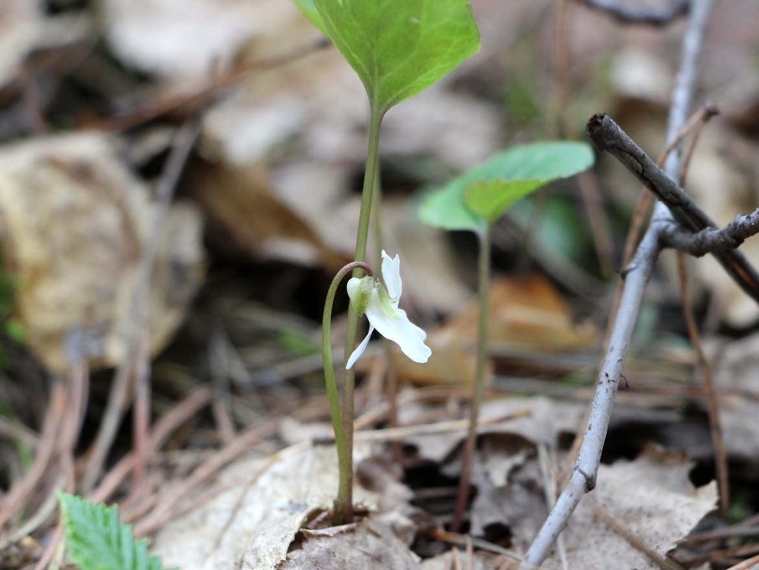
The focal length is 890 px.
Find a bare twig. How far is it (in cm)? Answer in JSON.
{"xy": [140, 303], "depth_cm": 16.4}
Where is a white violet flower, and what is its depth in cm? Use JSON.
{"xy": [386, 312], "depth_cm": 9.7}
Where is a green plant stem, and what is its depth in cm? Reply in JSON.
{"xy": [352, 315], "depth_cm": 10.0}
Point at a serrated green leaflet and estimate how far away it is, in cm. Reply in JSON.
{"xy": [503, 183], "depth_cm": 11.3}
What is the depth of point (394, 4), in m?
0.093
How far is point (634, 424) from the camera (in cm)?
13.5
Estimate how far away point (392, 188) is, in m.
0.224
